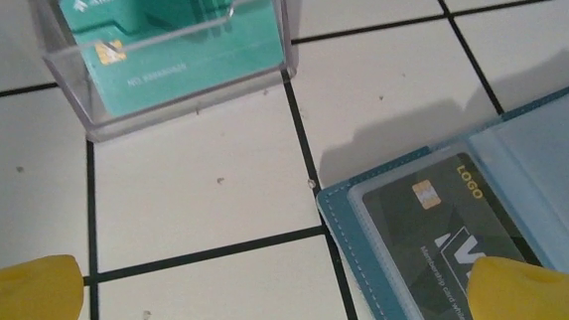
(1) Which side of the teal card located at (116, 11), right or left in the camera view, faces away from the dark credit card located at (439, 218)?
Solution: left
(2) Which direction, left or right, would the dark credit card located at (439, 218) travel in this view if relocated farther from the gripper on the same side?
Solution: right
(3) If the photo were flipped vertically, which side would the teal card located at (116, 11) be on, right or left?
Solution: left
